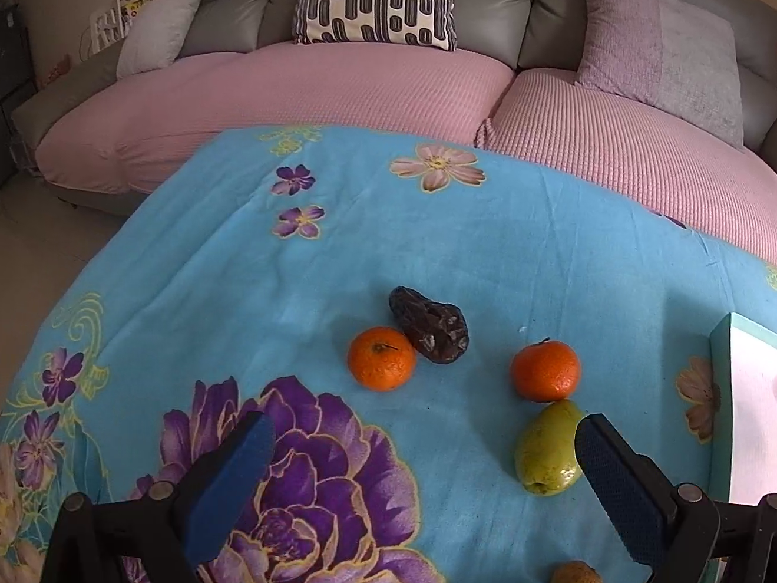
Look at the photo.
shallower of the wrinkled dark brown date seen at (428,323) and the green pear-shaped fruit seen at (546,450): green pear-shaped fruit
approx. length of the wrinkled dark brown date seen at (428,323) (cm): 4.9
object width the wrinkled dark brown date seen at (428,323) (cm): 3.0
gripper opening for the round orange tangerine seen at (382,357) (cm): 3.6
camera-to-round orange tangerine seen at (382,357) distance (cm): 18.8
